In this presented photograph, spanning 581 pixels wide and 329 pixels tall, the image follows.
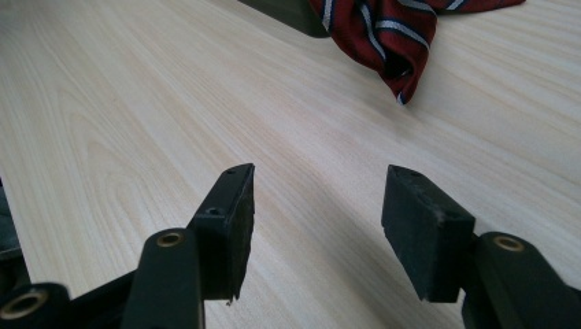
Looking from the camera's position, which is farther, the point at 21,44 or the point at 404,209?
the point at 21,44

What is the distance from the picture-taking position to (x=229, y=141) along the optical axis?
0.180 meters

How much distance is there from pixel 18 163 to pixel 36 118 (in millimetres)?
43

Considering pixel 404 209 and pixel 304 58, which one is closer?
pixel 404 209

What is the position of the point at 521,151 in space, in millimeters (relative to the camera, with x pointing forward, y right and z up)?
(134, 105, 6)

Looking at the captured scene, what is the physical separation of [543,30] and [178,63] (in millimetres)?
229

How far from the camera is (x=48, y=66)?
27.6 centimetres

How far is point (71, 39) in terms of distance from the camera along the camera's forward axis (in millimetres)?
286

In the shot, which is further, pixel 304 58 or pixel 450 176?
pixel 304 58

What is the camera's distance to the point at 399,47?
137mm

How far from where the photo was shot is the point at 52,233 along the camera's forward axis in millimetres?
186

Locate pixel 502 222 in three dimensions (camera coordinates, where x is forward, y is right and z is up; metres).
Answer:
(0.124, 0.089, -0.024)

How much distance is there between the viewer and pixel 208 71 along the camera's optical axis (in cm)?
21.2

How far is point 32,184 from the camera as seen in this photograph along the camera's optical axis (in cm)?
21.0

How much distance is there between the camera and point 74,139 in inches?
8.65

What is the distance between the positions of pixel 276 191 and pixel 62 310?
111 millimetres

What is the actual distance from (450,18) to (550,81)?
0.212ft
